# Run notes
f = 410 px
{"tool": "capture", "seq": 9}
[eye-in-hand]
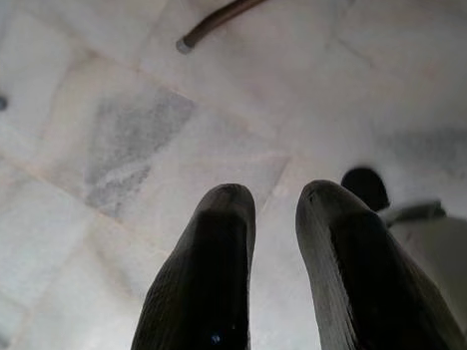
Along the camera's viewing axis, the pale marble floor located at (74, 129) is 76.5 cm out.
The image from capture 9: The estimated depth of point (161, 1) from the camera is 73.4 cm.
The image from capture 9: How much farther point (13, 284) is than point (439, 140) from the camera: 17.0 cm.
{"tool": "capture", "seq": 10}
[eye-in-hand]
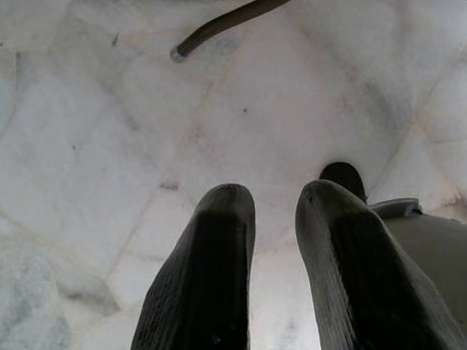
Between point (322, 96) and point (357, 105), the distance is 5.8 cm.
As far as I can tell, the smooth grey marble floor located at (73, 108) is 76.0 cm from the camera.
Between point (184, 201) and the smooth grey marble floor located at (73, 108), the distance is 27.7 cm.
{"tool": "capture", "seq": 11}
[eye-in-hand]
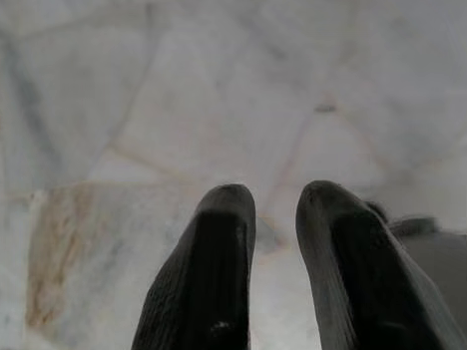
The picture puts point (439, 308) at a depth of 6.2 cm.
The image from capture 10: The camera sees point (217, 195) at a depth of 8.8 cm.
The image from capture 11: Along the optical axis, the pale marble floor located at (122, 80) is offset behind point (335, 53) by 13.5 cm.
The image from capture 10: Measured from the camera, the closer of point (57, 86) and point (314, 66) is point (314, 66).
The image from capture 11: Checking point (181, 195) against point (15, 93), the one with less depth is point (181, 195).
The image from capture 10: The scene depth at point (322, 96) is 65.8 cm.
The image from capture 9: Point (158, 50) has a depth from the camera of 72.9 cm.
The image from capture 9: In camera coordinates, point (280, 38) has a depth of 67.5 cm.
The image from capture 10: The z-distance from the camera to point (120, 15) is 74.7 cm.
